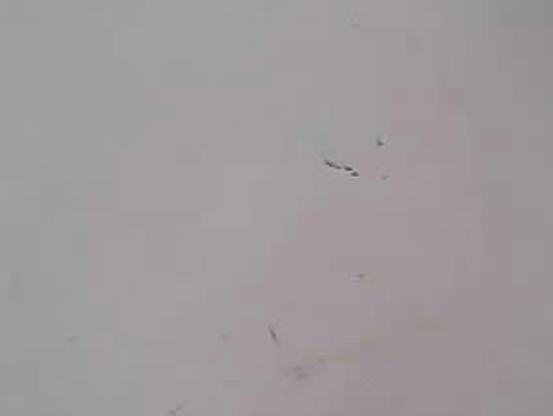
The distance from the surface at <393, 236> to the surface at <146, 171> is 0.093m.
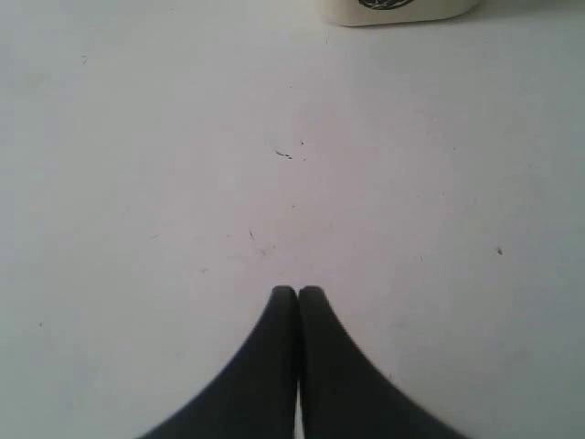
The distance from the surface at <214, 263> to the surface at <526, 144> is 0.207m.
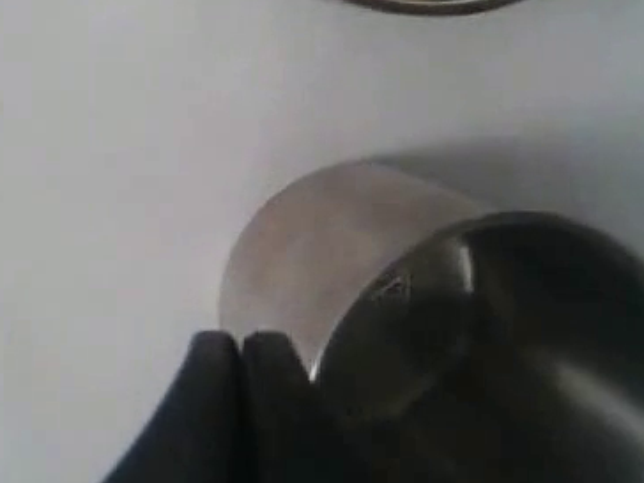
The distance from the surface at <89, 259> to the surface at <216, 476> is 0.143m.
